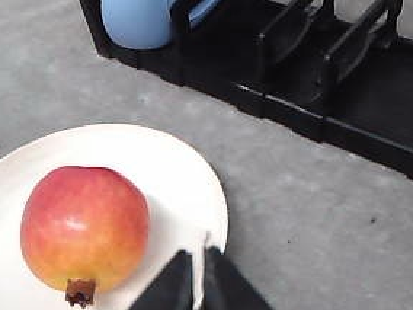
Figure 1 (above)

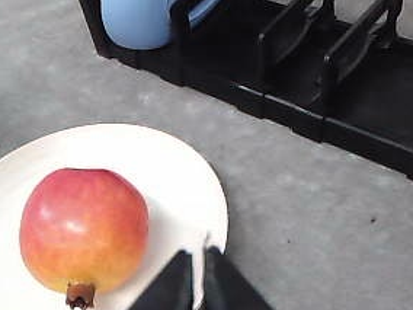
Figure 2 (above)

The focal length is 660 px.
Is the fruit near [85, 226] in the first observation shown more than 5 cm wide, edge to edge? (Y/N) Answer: Y.
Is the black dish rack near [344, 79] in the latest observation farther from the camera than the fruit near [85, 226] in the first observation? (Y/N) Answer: Y.
